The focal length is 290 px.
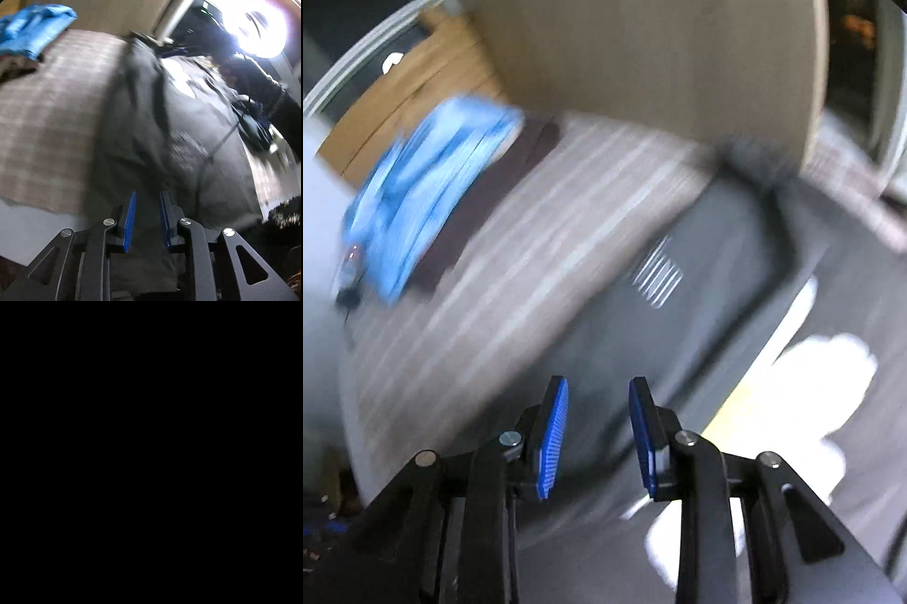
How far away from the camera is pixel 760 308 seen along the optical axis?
0.539 feet

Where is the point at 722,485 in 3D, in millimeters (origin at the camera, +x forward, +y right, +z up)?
(57, 30, -46)

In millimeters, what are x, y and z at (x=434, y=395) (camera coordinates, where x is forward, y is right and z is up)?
(242, -173, -94)

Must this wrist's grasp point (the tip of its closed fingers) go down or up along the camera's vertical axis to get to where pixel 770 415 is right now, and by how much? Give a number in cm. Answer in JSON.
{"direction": "down", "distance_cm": 2.8}

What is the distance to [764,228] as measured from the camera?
19.3cm

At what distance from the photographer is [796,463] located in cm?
12.4

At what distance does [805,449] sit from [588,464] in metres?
0.138

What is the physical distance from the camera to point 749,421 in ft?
0.482

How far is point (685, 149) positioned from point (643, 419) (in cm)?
27.8

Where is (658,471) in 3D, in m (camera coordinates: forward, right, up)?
(0.071, 0.016, -0.049)

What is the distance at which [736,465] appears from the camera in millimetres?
71

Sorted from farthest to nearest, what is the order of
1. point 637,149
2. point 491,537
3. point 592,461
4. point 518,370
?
point 637,149 > point 518,370 > point 592,461 > point 491,537

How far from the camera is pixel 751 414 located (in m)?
0.148

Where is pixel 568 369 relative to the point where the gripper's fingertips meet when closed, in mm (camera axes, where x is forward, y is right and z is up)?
(64, -22, -6)

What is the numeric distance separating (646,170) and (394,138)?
52.3 cm

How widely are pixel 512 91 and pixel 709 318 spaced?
1.832 feet

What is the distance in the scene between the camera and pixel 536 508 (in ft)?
0.503

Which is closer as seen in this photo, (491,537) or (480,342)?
(491,537)

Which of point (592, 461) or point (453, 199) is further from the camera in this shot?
point (453, 199)

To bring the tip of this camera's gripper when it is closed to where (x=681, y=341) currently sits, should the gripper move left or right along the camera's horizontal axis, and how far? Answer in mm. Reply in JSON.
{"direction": "right", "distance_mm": 50}

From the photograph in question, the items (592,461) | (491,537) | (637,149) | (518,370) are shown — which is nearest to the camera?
(491,537)

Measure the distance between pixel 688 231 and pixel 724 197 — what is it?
2.03 inches

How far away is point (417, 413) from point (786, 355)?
1.117 feet

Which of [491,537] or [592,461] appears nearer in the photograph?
[491,537]

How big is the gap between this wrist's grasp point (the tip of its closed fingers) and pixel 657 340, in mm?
64

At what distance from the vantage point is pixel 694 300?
0.185 m

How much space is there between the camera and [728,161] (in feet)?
0.740
